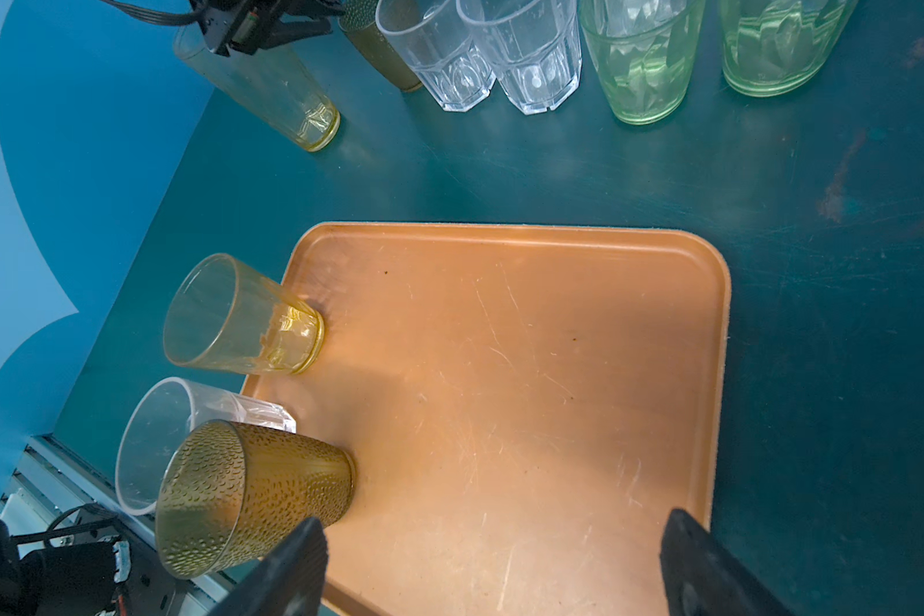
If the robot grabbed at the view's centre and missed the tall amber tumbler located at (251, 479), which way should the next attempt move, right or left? left
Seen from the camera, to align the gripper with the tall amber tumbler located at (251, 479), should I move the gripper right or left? left
